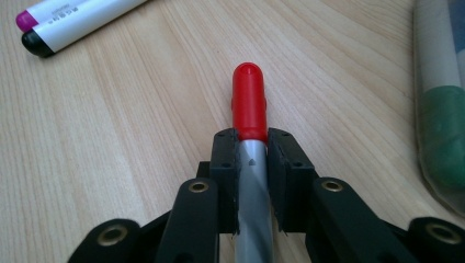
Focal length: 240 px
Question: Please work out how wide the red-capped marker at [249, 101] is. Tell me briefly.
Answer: The red-capped marker at [249, 101]: about 15 millimetres.

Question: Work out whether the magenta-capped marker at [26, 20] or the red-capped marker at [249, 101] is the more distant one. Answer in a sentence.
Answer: The farther one is the magenta-capped marker.

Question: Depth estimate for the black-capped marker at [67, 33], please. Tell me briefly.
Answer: Roughly 137 millimetres.

